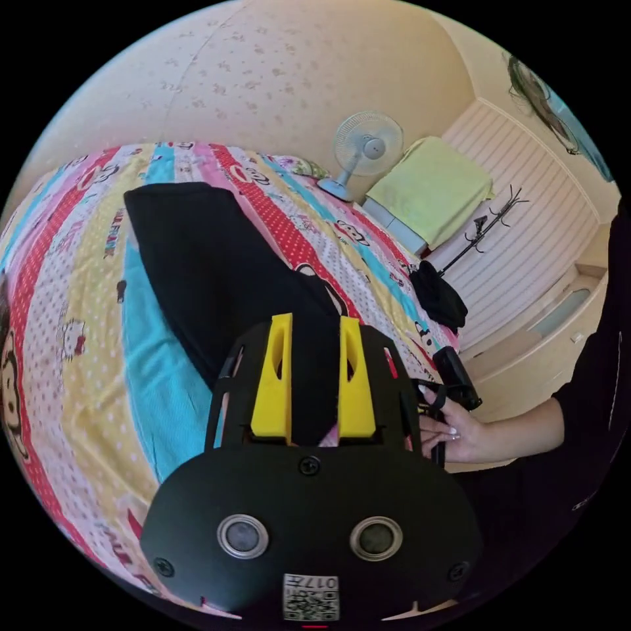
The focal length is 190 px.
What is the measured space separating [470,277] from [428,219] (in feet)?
3.030

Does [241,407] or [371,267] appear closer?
[241,407]

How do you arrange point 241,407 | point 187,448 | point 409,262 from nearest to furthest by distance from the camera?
1. point 241,407
2. point 187,448
3. point 409,262

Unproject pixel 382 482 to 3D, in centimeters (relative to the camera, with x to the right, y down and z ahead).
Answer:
(1.9, 4.8, 4.1)

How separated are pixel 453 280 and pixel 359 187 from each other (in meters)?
1.604

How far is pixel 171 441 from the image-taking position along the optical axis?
14.1 centimetres

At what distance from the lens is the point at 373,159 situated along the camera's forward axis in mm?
886

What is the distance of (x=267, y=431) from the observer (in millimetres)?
61

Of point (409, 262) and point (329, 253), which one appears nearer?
point (329, 253)

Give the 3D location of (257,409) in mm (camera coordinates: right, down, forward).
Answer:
(-24, 35, 68)

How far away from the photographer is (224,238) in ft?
0.958

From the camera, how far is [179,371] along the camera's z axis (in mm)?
190

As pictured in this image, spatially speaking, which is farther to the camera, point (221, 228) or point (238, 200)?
point (238, 200)

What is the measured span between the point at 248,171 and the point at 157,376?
918 mm

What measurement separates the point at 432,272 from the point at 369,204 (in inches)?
65.50

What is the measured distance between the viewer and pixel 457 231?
160.4cm

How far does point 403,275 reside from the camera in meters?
0.804

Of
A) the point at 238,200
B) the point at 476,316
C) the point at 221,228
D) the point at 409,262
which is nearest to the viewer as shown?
the point at 221,228

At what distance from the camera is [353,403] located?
72mm

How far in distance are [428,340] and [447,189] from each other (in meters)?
1.901

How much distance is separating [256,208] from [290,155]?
3.364ft

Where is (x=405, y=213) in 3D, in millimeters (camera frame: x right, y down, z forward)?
(961, -1187, 1693)

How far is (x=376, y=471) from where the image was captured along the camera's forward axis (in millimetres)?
44
